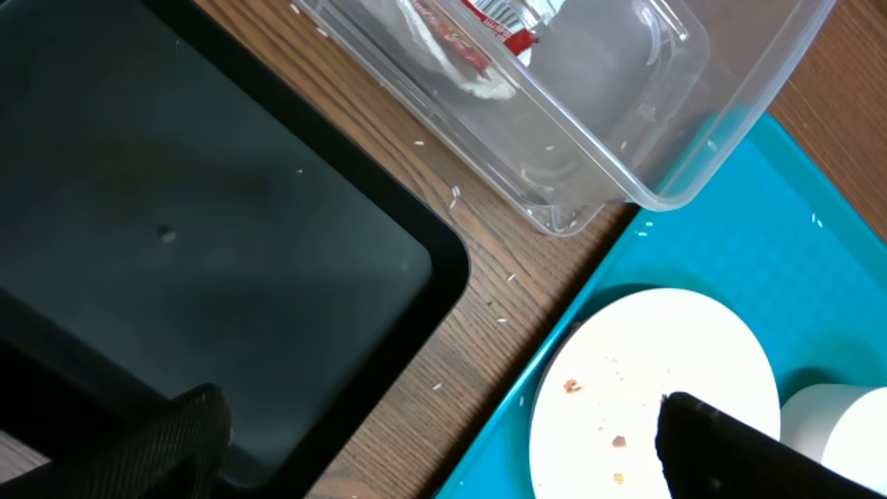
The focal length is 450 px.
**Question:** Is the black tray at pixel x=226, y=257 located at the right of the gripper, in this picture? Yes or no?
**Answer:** no

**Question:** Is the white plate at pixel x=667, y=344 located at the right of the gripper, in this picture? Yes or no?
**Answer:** yes

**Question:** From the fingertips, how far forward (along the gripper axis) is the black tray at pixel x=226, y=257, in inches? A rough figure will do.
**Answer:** About 6 inches, forward only.

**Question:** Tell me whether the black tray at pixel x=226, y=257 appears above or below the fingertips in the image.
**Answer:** In the image, the black tray at pixel x=226, y=257 is above the fingertips.

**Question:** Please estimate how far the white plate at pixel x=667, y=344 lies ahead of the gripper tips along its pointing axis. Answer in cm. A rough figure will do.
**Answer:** 17 centimeters ahead.

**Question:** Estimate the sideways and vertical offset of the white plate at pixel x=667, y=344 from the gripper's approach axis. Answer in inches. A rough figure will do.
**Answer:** Move the gripper 6 inches to the right and 5 inches down.

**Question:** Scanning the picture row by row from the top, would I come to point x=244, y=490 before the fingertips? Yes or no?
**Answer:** No.

